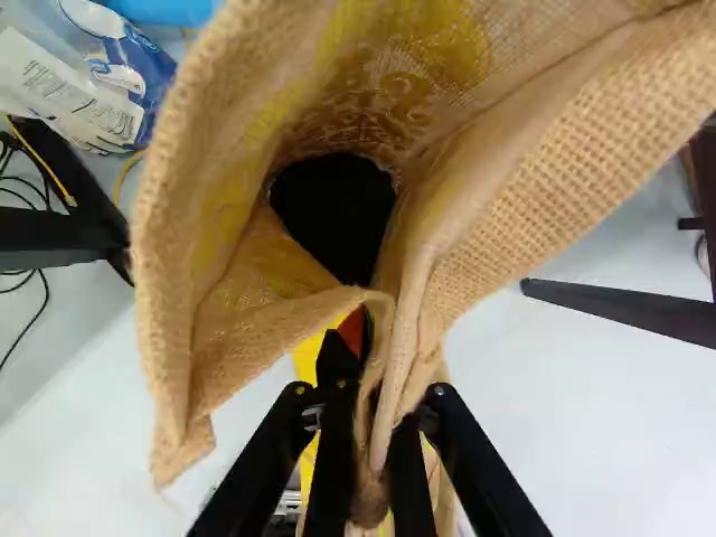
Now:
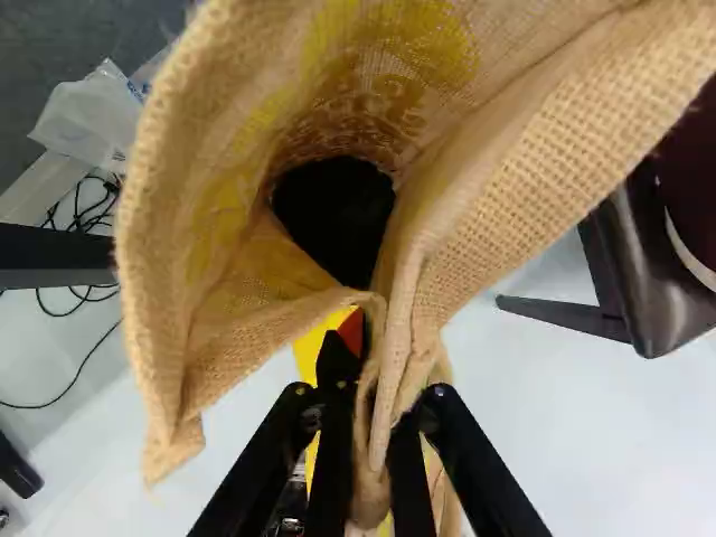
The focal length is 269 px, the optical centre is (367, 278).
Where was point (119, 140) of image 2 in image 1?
out of view
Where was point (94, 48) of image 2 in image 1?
out of view
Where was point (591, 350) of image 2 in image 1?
[629, 343]
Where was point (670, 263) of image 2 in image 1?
out of view
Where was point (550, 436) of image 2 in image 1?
[576, 443]
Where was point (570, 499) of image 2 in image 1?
[591, 509]
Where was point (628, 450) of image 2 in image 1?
[658, 453]
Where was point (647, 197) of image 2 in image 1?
out of view
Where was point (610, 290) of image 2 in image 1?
out of view
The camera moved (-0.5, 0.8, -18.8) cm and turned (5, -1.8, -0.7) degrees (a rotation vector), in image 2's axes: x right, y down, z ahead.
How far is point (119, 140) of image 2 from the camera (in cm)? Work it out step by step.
Match in image 1: out of view, so can't triangulate
Depth by eye ≈ 52.2 cm
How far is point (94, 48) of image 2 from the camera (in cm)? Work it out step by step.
Match in image 1: out of view, so can't triangulate
Depth by eye ≈ 54.5 cm
